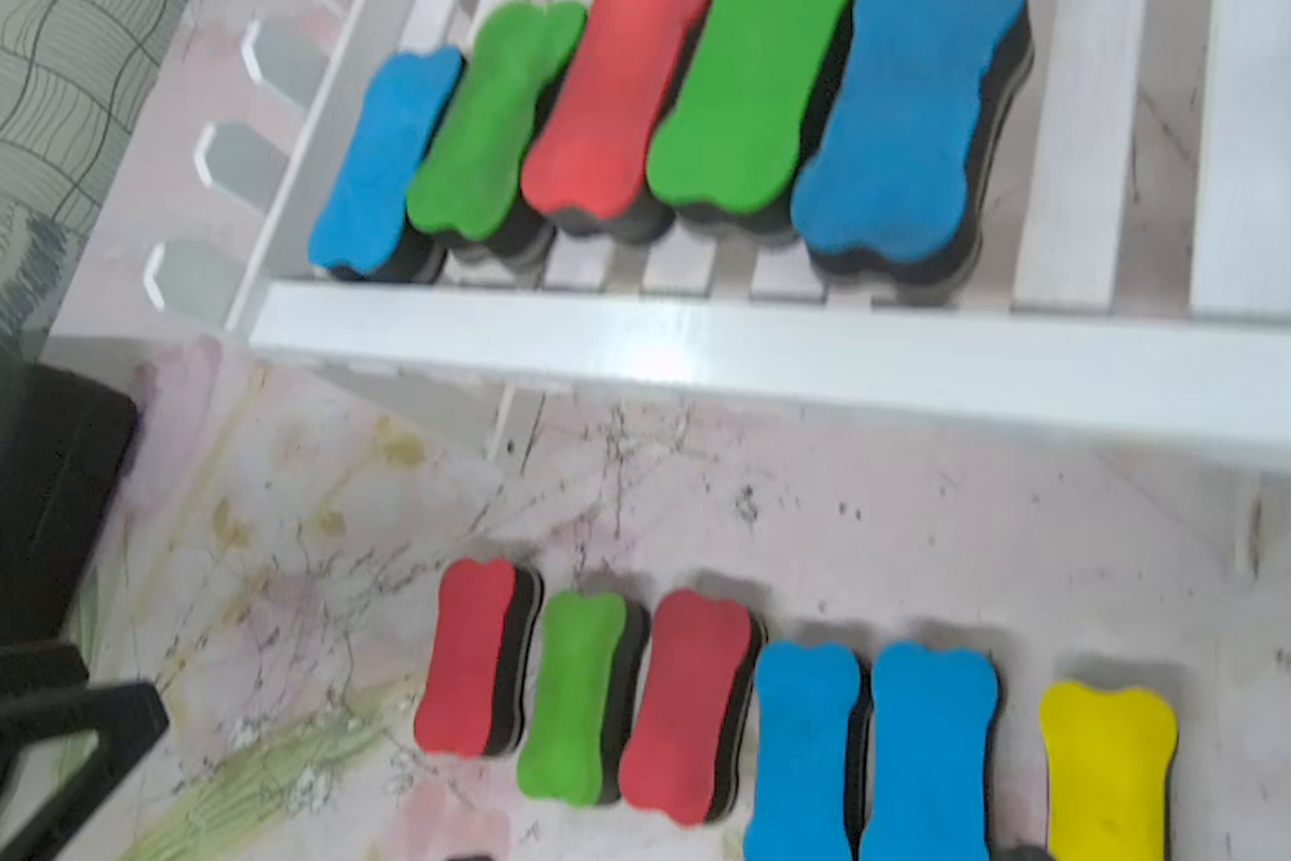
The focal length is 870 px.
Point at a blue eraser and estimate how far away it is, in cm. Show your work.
Location: (939, 690)
Edge pixels: (874, 775), (984, 783)
Span in the image = sqrt((984 - 874)^2 + (783 - 775)^2) = 110 px
Actual span ≈ 3.3 cm
Distance from the camera = focal length * actual span / span in the image = 870 * 3.3 / 110 = 26.1 cm
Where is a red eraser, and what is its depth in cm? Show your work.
Location: (688, 728)
Edge pixels: (643, 698), (741, 720)
Span in the image = sqrt((741 - 643)^2 + (720 - 698)^2) = 100 px
Actual span ≈ 3.6 cm
Distance from the camera = focal length * actual span / span in the image = 870 * 3.6 / 100 = 31.3 cm
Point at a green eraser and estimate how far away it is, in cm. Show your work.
Location: (593, 631)
Edge pixels: (536, 690), (632, 705)
Span in the image = sqrt((632 - 536)^2 + (705 - 690)^2) = 97 px
Actual span ≈ 3.7 cm
Distance from the camera = focal length * actual span / span in the image = 870 * 3.7 / 97 = 33.2 cm
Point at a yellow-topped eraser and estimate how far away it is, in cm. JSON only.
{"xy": [1111, 733], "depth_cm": 24.8}
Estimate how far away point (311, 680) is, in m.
0.399
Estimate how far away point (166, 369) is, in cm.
51.9
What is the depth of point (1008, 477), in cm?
30.4
